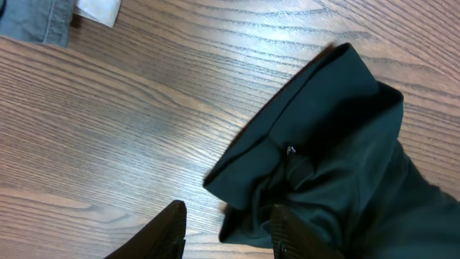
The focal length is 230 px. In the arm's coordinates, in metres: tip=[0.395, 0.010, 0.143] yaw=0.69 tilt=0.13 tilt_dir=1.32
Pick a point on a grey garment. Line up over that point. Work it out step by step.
Grey garment: at (36, 20)
Spot straight below the gripper: (213, 108)
Error right in the picture ≈ -0.119 m
Error up in the picture ≈ 0.076 m
Picture right, in the arm's axes = (cos(yaw), sin(yaw)) = (cos(0.69), sin(0.69)) = (0.771, 0.637)
Picture up, in the arm's axes = (-sin(yaw), cos(yaw)) = (-0.637, 0.771)
Move = error right * picture right + error up * picture up = -0.119 * (0.771, 0.637) + 0.076 * (-0.637, 0.771) = (-0.140, -0.017) m
Target = tip + move = (0.395, 0.010) + (-0.140, -0.017) = (0.255, -0.007) m
Distance to move = sqrt((-0.140)^2 + (-0.017)^2) = 0.141 m
Lined up before the move (within 0.02 m)? 0.141 >= 0.02, so no
